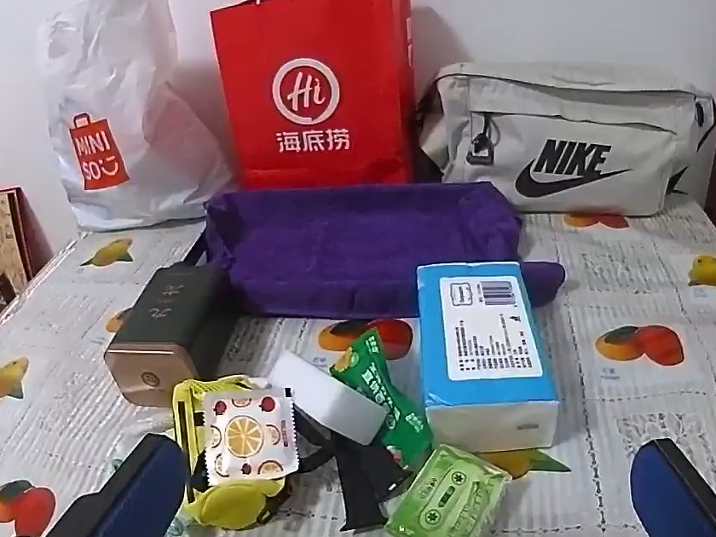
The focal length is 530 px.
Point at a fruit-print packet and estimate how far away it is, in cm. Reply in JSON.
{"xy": [245, 435], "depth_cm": 32.5}
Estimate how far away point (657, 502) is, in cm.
9.3
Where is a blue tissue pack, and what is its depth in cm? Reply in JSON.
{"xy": [483, 349], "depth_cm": 36.1}
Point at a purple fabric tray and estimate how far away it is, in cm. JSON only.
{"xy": [356, 245], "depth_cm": 58.6}
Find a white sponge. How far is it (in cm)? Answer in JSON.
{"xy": [326, 395], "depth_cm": 32.9}
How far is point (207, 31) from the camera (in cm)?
66.4
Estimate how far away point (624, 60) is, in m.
0.658
